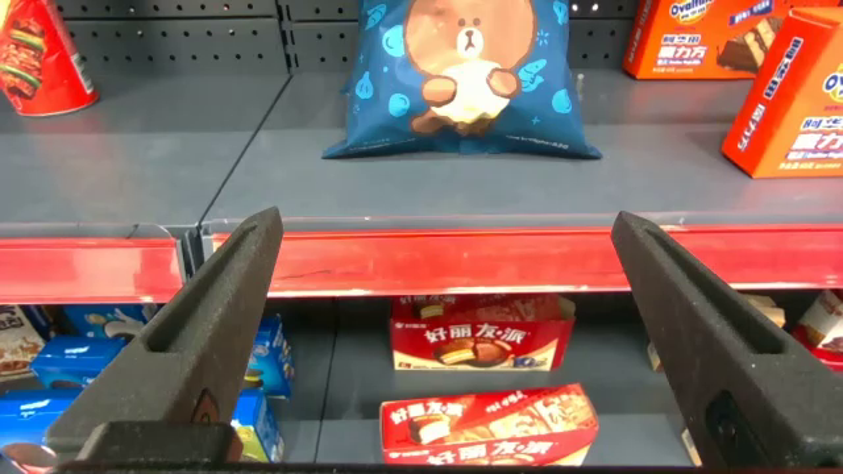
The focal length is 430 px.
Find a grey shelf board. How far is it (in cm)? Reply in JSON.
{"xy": [663, 177], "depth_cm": 31.6}
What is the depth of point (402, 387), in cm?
66.7
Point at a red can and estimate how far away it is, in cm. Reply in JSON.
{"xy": [45, 83], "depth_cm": 38.8}
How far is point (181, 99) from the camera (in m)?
0.439
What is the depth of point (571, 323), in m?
0.635
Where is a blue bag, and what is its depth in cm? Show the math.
Location: (461, 86)
Opposite edges: (351, 79), (572, 79)
Size in the image = 572 - 351 = 221 px
Physical size ~ 16.2 cm
Distance = focal length * physical size / size in the image = 430 * 16.2 / 221 = 31.5 cm
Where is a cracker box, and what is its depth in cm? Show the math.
Location: (519, 427)
Opposite edges: (381, 425), (597, 425)
Size in the image = 597 - 381 = 216 px
Physical size ~ 25.3 cm
Distance = focal length * physical size / size in the image = 430 * 25.3 / 216 = 50.4 cm
